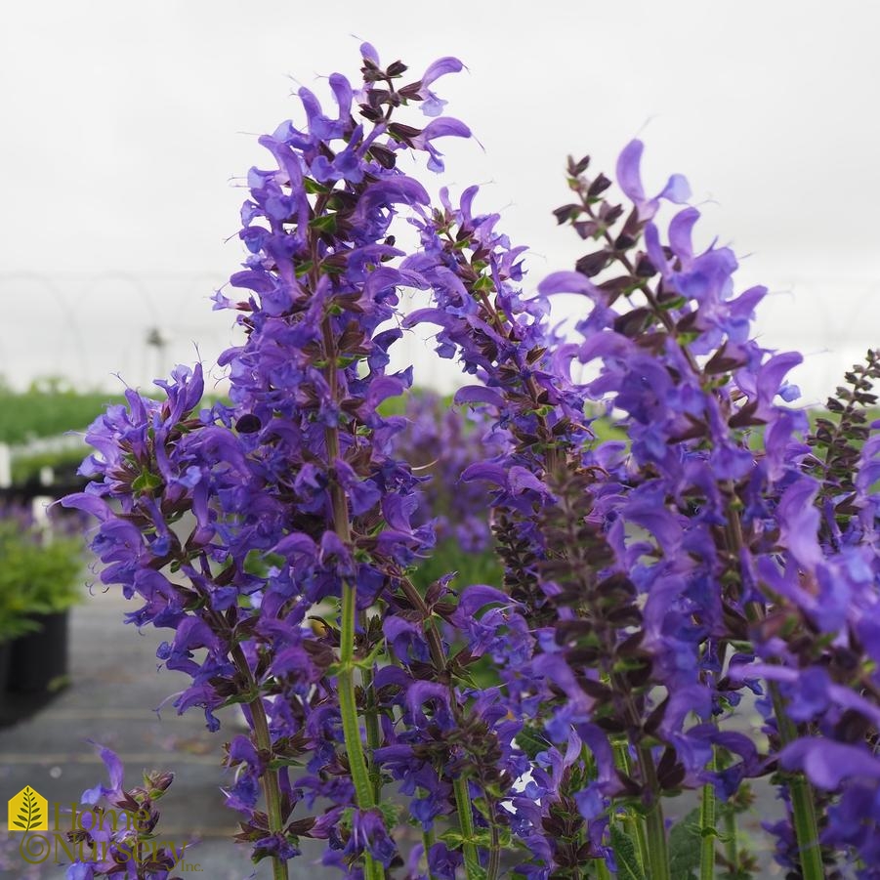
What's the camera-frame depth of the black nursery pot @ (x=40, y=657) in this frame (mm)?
3326 millimeters

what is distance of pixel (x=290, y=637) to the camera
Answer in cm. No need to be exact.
119 centimeters

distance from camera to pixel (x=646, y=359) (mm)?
1105 millimeters

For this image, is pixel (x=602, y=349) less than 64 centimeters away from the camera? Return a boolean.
false

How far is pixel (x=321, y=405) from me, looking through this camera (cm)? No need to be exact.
118 centimeters

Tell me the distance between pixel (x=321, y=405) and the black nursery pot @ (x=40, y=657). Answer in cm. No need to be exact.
235 centimeters

